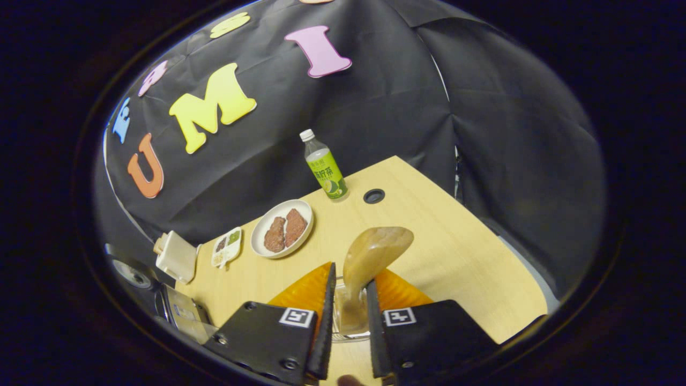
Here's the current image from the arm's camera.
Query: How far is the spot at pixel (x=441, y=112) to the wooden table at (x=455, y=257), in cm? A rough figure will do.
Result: approximately 70 centimetres
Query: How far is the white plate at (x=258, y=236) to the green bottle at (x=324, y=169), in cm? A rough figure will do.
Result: approximately 29 centimetres
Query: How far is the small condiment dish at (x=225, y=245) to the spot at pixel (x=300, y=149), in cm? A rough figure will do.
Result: approximately 47 centimetres
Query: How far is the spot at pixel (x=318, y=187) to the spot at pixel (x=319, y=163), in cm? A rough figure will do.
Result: approximately 31 centimetres
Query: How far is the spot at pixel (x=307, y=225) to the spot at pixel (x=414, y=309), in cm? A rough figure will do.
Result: approximately 33 centimetres
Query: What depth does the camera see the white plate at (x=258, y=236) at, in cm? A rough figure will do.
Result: approximately 43 centimetres
